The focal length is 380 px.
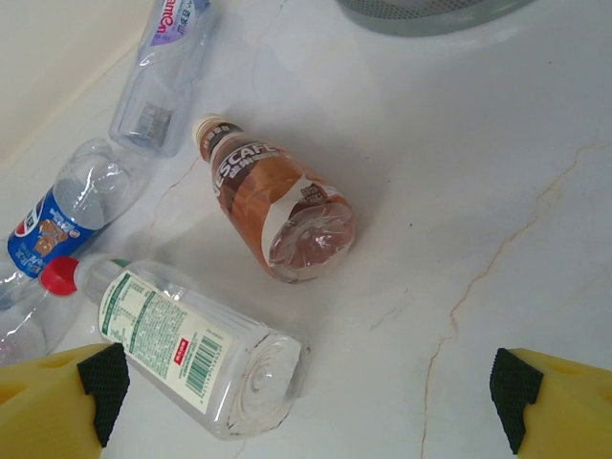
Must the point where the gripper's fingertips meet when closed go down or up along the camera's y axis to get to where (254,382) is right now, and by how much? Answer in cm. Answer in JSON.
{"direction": "down", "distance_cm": 4.0}

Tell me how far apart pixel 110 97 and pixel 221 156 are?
0.972ft

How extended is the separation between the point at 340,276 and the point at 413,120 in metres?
0.107

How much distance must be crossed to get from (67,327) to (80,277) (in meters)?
0.101

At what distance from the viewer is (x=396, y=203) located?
0.224m

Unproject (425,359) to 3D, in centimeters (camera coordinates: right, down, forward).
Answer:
(6.2, 6.6, 19.1)

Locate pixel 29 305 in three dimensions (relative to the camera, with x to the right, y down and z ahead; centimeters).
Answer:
(-27.5, 7.6, 37.2)

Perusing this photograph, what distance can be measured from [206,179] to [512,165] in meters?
0.227

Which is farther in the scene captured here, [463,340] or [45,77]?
[45,77]

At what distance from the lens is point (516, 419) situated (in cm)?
8.5

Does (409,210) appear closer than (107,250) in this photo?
Yes

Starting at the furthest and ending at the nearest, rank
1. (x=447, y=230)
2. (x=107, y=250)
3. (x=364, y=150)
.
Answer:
(x=107, y=250), (x=364, y=150), (x=447, y=230)

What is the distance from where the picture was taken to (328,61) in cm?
28.4

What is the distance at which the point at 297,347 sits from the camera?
21.1cm

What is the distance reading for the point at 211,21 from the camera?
363mm

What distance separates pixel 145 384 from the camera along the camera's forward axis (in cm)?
28.5

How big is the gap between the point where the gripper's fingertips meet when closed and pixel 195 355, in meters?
0.108

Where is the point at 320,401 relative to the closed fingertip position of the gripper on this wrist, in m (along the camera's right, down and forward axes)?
(0.008, 0.064, 0.119)

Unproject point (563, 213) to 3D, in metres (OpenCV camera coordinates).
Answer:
(0.125, -0.008, 0.179)

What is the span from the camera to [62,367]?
76 mm

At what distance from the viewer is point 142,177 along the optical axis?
1.160 feet

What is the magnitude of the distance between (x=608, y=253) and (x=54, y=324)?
43.9cm

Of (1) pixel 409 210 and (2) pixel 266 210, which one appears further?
(1) pixel 409 210

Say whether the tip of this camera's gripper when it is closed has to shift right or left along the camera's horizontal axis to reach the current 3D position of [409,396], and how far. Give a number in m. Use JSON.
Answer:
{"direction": "right", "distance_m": 0.052}

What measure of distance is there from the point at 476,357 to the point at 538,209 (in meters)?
0.079

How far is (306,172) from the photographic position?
213mm

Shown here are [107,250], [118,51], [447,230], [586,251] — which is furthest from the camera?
[118,51]
